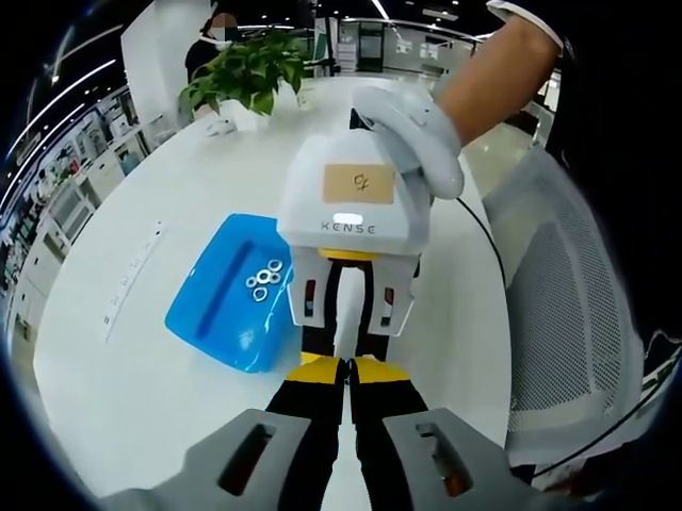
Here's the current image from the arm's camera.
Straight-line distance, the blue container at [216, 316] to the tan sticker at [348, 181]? 23.9 centimetres.
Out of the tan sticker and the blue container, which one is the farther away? The blue container.
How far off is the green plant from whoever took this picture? 38.8 centimetres.
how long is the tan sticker 2.5 centimetres.
